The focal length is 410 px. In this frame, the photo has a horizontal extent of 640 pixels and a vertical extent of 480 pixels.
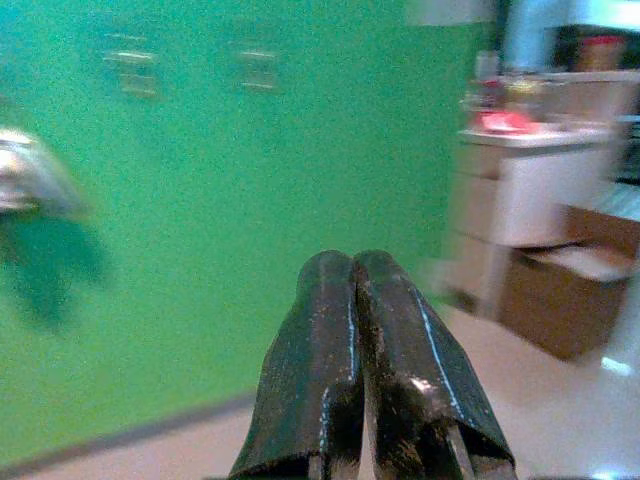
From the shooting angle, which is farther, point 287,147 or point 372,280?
point 287,147

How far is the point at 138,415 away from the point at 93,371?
0.202 ft

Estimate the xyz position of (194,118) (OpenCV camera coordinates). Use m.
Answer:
(-0.091, -0.085, 0.295)

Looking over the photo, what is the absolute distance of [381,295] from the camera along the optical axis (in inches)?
2.81

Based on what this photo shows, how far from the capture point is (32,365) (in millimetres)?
302

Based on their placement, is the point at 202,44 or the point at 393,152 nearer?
the point at 202,44

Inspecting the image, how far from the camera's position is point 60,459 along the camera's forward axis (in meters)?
0.336

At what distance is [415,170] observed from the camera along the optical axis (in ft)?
1.288

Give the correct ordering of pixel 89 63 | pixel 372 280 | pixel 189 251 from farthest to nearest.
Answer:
pixel 189 251 → pixel 89 63 → pixel 372 280

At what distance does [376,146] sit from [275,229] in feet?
0.389

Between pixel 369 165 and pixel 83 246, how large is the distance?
9.46 inches

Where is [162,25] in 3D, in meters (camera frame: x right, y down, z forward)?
(-0.105, -0.141, 0.271)

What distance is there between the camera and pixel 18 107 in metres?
0.251

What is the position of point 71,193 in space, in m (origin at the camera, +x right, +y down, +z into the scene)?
(-0.170, -0.029, 0.276)

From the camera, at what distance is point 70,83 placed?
0.258 m

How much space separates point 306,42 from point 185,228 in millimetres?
173

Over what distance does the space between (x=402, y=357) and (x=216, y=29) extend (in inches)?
11.44

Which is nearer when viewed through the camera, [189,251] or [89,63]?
[89,63]

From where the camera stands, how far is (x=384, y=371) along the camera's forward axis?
0.197 ft

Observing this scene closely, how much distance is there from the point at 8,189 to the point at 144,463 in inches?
10.72

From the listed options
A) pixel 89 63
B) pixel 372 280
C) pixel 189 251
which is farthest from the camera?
pixel 189 251

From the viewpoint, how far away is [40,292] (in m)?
0.288

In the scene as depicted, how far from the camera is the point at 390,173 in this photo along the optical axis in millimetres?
381
